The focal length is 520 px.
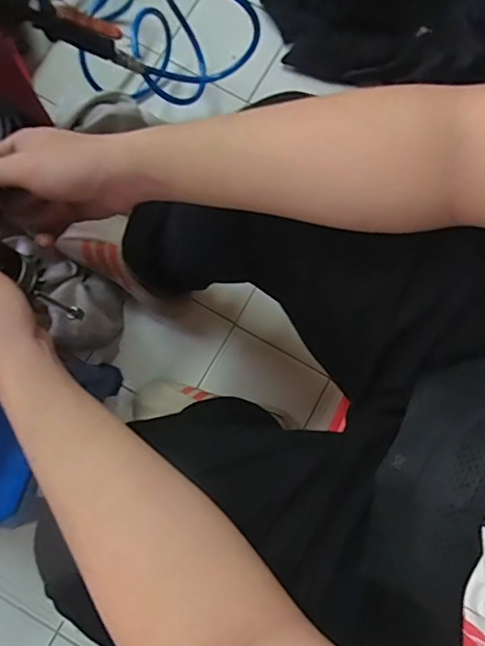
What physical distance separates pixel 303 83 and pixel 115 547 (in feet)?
3.32

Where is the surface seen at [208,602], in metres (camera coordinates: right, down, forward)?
(-0.021, 0.170, 0.321)

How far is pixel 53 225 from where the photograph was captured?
1.454 ft

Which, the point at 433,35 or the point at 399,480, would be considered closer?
the point at 399,480

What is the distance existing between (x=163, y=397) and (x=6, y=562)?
0.40 m

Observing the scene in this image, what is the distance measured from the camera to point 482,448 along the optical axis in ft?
1.03

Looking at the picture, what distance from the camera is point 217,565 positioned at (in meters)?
0.33

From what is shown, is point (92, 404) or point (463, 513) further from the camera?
point (92, 404)

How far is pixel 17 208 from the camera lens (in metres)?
0.42

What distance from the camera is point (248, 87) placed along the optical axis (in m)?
1.07

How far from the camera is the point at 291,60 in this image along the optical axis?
3.482ft

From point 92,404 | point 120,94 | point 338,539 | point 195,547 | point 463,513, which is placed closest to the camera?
point 463,513

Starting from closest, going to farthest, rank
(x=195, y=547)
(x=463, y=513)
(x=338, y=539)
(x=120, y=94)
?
(x=463, y=513), (x=195, y=547), (x=338, y=539), (x=120, y=94)

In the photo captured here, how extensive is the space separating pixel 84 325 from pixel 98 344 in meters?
0.06

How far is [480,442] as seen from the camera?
317mm

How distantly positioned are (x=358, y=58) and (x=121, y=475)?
40.86 inches

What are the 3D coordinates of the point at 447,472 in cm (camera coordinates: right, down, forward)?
(12.1, 8.9, 31.8)

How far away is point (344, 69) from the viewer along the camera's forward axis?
1073 mm

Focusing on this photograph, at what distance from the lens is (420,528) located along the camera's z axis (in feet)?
1.06

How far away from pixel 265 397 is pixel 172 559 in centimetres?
63.6

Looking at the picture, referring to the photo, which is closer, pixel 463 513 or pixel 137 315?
pixel 463 513

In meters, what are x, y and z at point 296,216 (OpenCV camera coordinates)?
(0.042, -0.082, 0.402)

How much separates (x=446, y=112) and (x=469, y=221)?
3.02 inches
